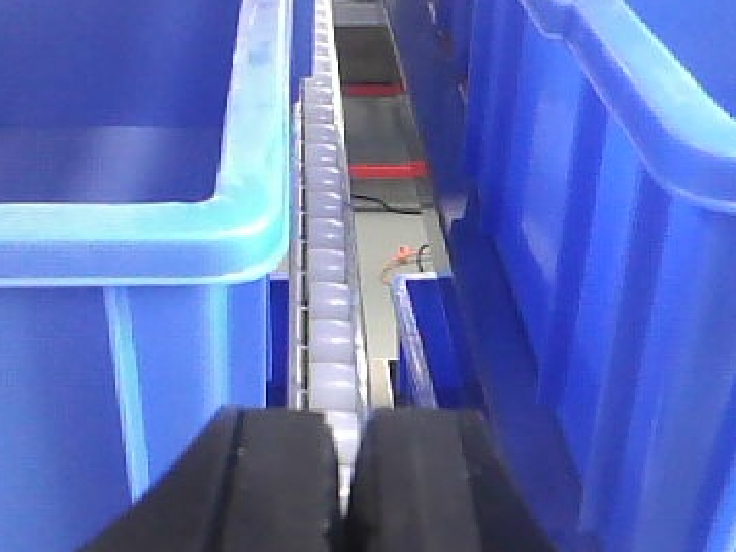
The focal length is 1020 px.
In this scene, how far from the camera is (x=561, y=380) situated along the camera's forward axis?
0.380 metres

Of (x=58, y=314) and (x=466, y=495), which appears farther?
(x=58, y=314)

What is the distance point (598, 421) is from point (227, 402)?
11.7cm

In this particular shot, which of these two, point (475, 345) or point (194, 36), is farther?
point (194, 36)

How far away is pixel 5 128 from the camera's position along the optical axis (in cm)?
66.8

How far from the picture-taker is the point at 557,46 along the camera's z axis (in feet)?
1.196

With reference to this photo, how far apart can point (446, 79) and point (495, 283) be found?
7.59 inches

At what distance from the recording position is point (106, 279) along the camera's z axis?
0.788 ft

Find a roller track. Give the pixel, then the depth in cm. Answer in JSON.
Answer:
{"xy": [332, 252], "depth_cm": 56.9}

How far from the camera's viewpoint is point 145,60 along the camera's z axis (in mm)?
656

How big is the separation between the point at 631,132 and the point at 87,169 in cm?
44.3

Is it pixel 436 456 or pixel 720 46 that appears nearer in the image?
pixel 436 456

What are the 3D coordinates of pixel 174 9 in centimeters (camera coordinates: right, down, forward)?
(-12.3, -16.9, 63.8)

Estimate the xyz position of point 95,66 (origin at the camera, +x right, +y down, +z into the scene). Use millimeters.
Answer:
(-176, -136, 653)

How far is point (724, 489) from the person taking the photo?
30.8 centimetres

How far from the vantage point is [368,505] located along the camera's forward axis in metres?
0.096

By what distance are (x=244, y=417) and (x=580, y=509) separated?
26.6 centimetres

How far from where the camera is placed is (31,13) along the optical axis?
632 mm
